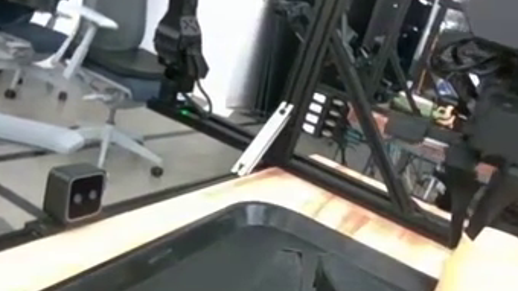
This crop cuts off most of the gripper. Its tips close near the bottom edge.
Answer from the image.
Input: Should you shift left or right to be lined up with the cup at (x=503, y=278)?
Output: right
Input: tell me up or down in the wrist image to point at the cup at (x=503, y=278)
Output: down
Input: In gripper-forward terms, how far away is the cup at (x=503, y=278) from the tips? Give it in centimetres.
Output: 26.1
